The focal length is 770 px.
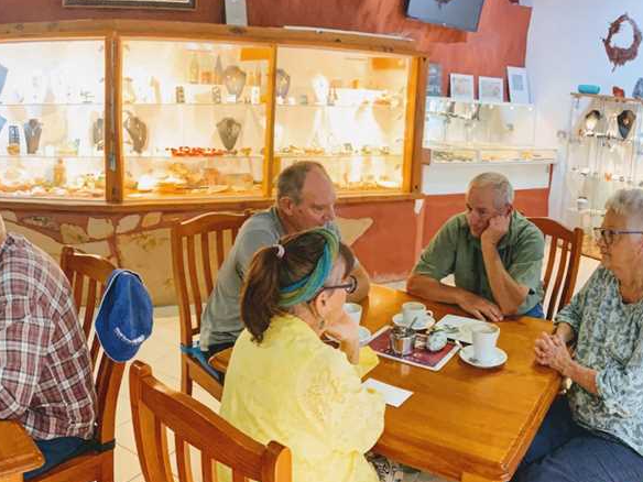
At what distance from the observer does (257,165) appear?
519cm

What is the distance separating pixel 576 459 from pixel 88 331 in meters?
1.50

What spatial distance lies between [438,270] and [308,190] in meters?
0.66

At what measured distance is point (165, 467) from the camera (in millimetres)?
1543

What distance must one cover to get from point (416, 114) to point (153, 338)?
8.11 ft

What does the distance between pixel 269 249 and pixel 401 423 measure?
1.76ft

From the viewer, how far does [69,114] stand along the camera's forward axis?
484cm

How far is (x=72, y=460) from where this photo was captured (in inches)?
83.2

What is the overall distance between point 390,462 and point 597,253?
541 centimetres

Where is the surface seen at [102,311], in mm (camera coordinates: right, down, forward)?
(-585, 190, 2033)

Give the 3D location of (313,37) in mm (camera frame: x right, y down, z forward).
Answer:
(-57, -1327, 5107)

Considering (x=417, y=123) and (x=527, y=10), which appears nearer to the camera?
(x=417, y=123)

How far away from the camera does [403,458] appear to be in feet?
5.79

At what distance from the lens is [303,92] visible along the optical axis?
531cm

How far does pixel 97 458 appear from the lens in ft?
7.11

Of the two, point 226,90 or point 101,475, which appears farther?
point 226,90

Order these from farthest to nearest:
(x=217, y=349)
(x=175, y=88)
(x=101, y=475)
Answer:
(x=175, y=88), (x=217, y=349), (x=101, y=475)

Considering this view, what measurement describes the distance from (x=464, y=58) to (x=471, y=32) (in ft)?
0.79

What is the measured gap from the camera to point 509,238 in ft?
9.59

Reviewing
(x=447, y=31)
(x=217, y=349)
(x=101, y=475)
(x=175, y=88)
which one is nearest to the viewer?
(x=101, y=475)

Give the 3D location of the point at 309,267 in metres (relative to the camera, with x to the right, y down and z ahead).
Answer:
(-0.03, 0.06, 1.64)

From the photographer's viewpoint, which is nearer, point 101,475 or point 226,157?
point 101,475

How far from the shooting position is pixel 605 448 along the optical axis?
2.12 m
